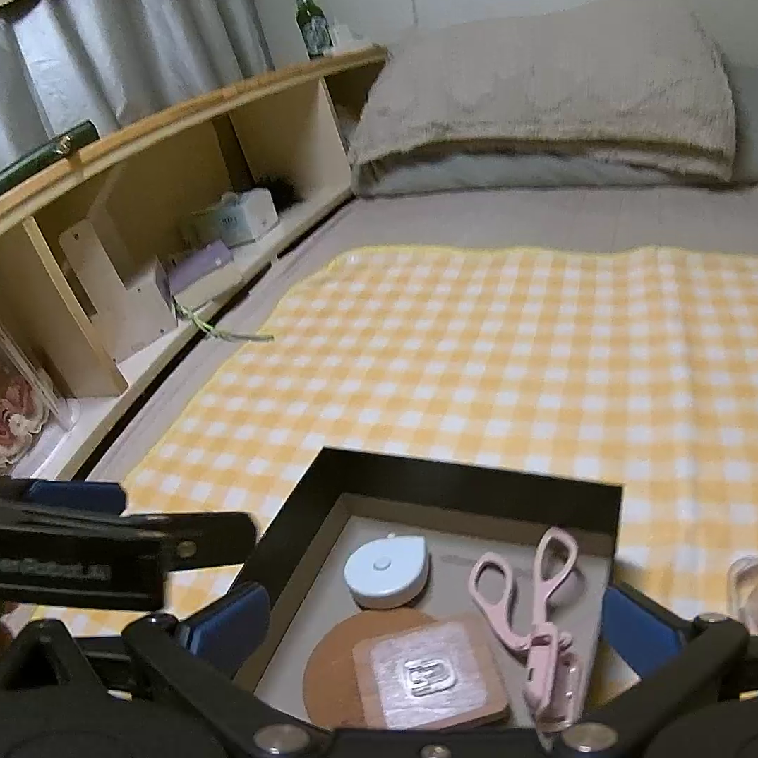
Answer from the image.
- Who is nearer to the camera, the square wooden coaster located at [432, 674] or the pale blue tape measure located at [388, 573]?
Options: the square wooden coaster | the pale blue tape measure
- the square wooden coaster
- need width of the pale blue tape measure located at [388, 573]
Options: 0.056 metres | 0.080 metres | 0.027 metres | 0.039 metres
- 0.056 metres
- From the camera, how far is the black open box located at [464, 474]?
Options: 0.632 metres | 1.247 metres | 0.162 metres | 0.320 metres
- 0.320 metres
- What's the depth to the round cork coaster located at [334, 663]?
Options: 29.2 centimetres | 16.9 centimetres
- 29.2 centimetres
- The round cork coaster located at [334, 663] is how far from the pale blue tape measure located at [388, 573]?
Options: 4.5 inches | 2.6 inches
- 2.6 inches
